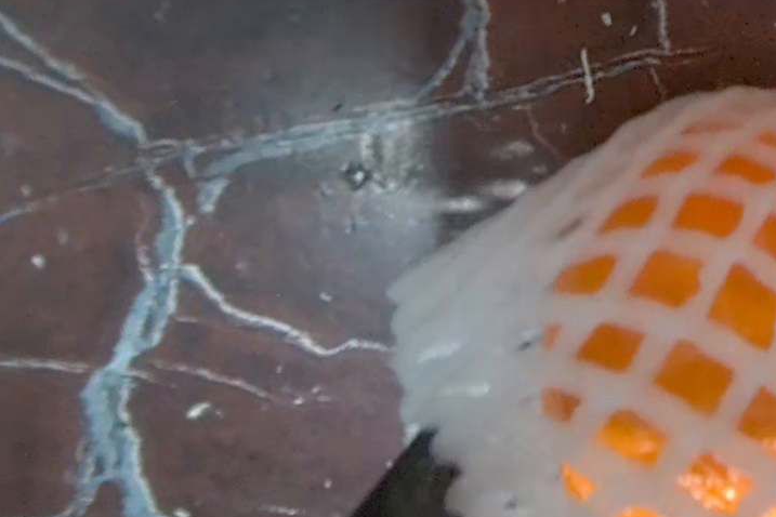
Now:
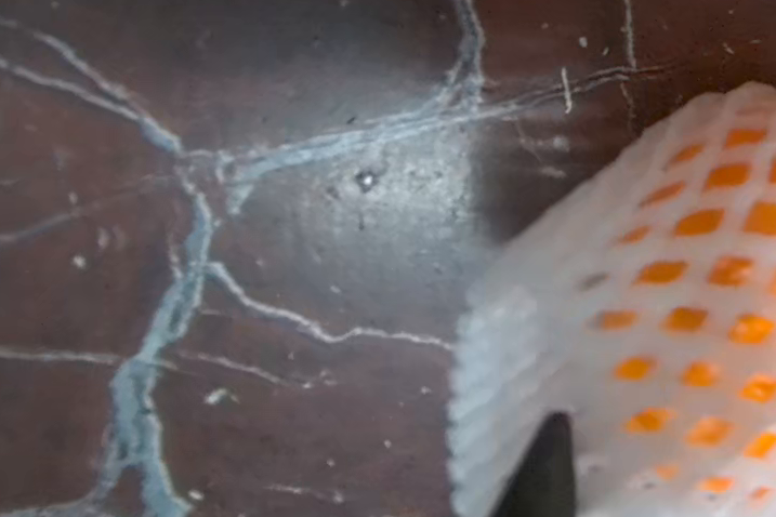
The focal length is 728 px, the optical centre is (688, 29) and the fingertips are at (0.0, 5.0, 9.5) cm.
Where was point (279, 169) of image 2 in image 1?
[257, 161]
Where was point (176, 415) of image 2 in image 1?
[156, 430]
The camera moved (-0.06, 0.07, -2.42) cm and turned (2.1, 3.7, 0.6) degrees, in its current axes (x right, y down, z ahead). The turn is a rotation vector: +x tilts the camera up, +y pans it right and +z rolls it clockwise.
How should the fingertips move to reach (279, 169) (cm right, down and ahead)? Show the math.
Same point in image 1: (257, 161)
Lens distortion: small
Without the rotation = (257, 161) rotated by (-2.1, -3.7, -0.6) degrees = (189, 200)
Parallax in x = 189 − 279 = -90 px
Pixels from centre = 189 − 688 = -499 px
Depth = (focal length × move right − pixels from centre × move ahead) / parallax = (728 × (-0.06) − (-499) × (-2.42)) / (-90) = (-43.68 − 1207.58) / (-90) = -1251.26 / (-90) = 13.9 cm
Right of the camera ≈ -7.8 cm
Down from the camera ≈ 2.5 cm
From the fingertips = (right, down, depth) − fingertips = (-7.8, 2.5, 13.9) − (0.0, 5.0, 9.5) = (-7.8, -2.5, 4.4) cm
Between the fingers? no
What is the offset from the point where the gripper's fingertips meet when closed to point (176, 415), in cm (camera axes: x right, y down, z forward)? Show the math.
Same point in image 1: (156, 430)
Lens distortion: small
Without the rotation = (156, 430) rotated by (-2.1, -3.7, -0.6) degrees = (72, 494)
Parallax in x = 72 − 176 = -104 px
Pixels from centre = 72 − 688 = -616 px
Depth = (focal length × move right − pixels from centre × move ahead) / parallax = (728 × (-0.06) − (-616) × (-2.42)) / (-104) = (-43.68 − 1490.72) / (-104) = -1534.4 / (-104) = 14.8 cm
Right of the camera ≈ -10.5 cm
Down from the camera ≈ 7.3 cm
From the fingertips = (right, down, depth) − fingertips = (-10.5, 7.3, 14.8) − (0.0, 5.0, 9.5) = (-10.5, 2.3, 5.3) cm
Between the fingers? no
